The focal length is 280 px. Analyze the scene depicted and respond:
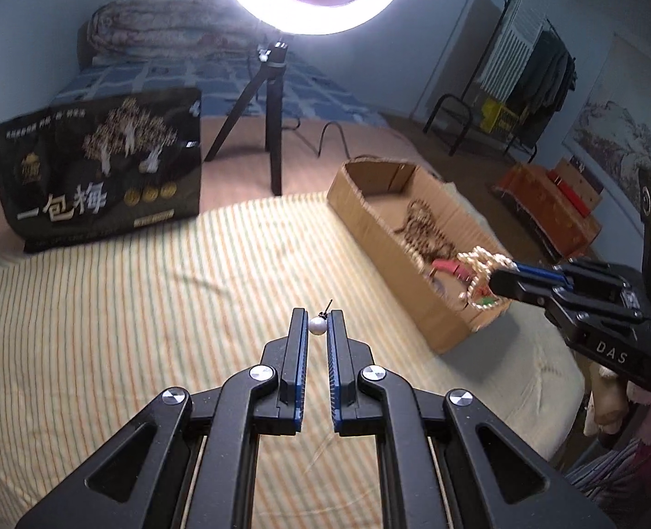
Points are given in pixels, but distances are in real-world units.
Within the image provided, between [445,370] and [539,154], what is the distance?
321.6 cm

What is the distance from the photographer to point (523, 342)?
34.3 cm

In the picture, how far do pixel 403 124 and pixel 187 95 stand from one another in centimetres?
198.4

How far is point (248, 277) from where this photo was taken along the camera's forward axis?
27.5cm

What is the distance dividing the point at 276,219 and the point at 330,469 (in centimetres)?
27.5

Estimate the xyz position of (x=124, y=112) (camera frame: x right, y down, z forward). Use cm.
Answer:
(-18.0, -13.4, 17.9)

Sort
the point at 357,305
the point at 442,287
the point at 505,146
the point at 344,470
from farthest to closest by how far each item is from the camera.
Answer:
the point at 505,146, the point at 442,287, the point at 357,305, the point at 344,470

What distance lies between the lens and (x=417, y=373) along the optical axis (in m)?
0.265

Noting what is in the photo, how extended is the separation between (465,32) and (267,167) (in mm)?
2229

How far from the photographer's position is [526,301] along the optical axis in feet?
0.450

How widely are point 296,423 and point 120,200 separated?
26.9cm

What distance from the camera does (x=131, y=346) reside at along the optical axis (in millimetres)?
191

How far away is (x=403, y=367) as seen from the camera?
0.265 m

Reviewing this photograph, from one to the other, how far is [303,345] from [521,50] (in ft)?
7.871

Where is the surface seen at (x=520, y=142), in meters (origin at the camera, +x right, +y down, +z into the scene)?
(1.820, -1.081, 1.973)

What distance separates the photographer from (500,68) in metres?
1.340

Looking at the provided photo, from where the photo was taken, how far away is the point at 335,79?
60.91 inches

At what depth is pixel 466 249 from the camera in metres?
0.390

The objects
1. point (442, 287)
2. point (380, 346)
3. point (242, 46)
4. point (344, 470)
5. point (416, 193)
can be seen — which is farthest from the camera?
point (242, 46)

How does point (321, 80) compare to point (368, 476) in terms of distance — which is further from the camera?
point (321, 80)

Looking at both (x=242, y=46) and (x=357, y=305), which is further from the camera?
(x=242, y=46)

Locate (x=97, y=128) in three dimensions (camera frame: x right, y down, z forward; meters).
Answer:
(-0.206, -0.120, 0.171)

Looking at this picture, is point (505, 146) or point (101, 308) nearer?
point (101, 308)
